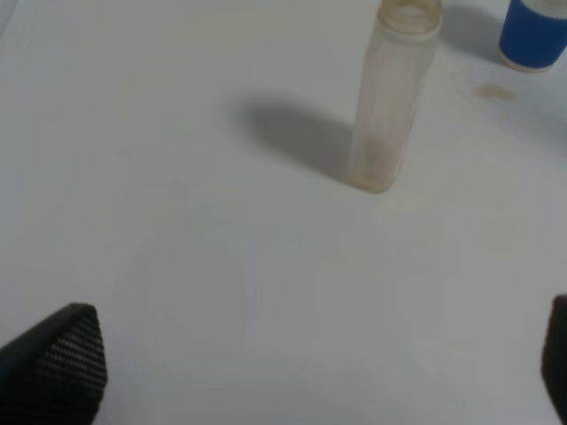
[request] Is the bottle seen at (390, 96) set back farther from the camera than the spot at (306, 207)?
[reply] no
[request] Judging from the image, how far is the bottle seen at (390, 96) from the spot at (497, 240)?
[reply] Around 0.145 m.
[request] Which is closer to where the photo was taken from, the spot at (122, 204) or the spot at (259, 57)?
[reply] The nearer one is the spot at (122, 204).
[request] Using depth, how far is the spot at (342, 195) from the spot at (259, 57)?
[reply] Just about 0.197 m.
